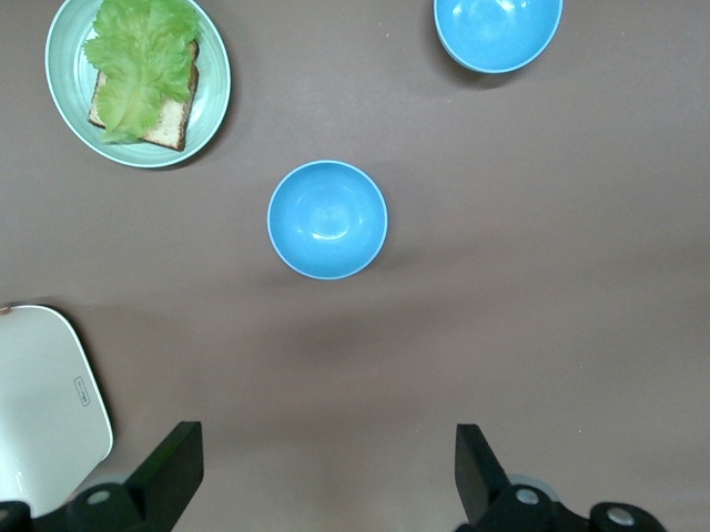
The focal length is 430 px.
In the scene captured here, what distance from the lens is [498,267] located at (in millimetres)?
552

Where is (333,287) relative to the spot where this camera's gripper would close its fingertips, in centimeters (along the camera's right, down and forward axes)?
(-2.2, -4.1, 38.9)

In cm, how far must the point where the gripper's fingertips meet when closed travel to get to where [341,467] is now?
49.6

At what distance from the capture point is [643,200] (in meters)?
0.537

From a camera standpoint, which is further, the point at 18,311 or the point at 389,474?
the point at 389,474

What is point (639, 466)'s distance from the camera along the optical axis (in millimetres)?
621

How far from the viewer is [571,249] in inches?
21.61

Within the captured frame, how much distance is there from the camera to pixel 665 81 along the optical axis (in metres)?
0.508

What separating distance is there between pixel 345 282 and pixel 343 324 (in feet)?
0.186

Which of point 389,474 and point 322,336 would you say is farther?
point 389,474

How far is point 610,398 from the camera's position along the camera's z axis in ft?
1.955

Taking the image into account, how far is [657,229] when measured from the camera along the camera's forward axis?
1.792 ft

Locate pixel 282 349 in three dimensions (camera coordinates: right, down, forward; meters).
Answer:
(-0.101, 0.104, 0.569)

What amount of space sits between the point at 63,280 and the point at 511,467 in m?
0.659

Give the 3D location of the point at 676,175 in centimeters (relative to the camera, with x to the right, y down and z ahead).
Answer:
(39.7, -11.9, 53.2)

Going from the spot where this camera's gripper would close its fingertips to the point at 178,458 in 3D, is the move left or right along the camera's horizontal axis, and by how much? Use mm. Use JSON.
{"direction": "left", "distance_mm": 45}

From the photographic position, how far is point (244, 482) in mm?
612

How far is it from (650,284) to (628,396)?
162mm

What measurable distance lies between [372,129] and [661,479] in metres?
0.651

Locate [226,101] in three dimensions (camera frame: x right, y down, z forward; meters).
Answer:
(-0.148, -0.190, 0.480)

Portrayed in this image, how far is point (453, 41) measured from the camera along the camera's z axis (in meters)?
0.474

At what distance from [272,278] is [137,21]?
1.044 feet

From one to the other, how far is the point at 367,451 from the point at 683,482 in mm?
470

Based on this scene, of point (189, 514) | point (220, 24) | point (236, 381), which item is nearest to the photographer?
point (220, 24)

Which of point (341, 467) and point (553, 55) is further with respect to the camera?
point (341, 467)

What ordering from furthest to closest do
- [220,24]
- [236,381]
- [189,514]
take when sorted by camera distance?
[189,514], [236,381], [220,24]

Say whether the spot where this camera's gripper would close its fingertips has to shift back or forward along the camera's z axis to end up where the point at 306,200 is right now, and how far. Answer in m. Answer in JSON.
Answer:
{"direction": "forward", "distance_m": 0.339}
